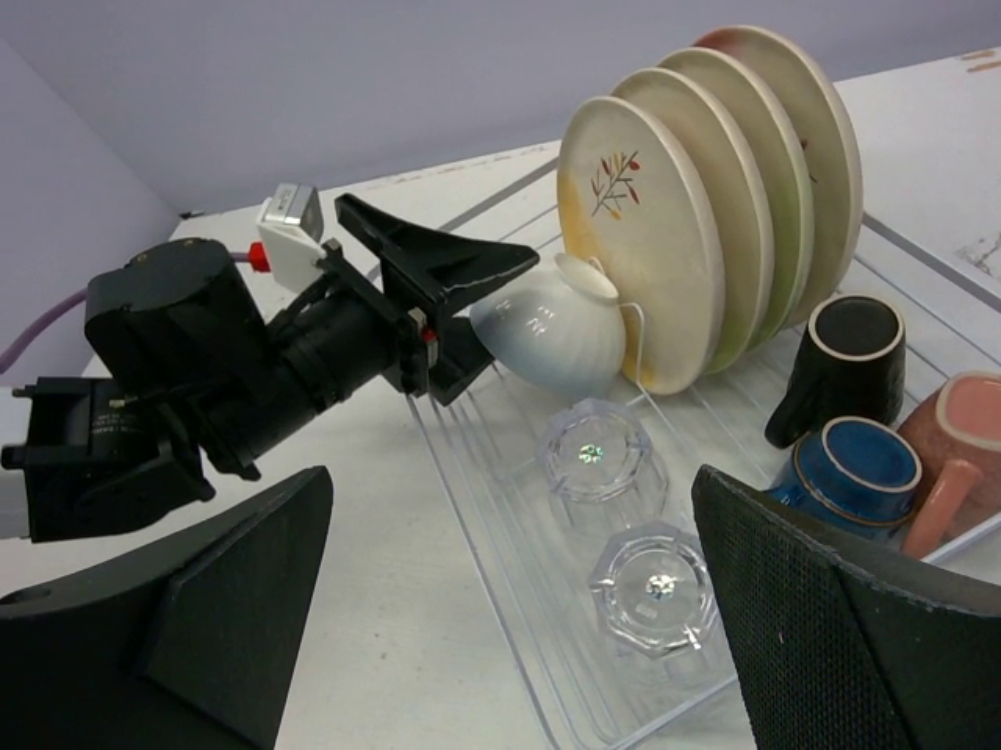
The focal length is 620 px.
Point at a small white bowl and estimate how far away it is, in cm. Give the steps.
Position in the image: (551, 327)
Edge pixels: (508, 367), (619, 301)
Span in the image = sqrt((619 - 508)^2 + (367 - 301)^2) = 129 px
Physical span: about 9.2 cm
Depth = focal length * physical span / span in the image = 620 * 9.2 / 129 = 44.2 cm
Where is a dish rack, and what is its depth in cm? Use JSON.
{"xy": [588, 702], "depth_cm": 38.1}
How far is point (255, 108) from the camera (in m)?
0.813
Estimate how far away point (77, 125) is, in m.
0.863
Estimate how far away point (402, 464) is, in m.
0.538
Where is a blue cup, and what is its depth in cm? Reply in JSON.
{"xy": [850, 475], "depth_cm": 30.9}
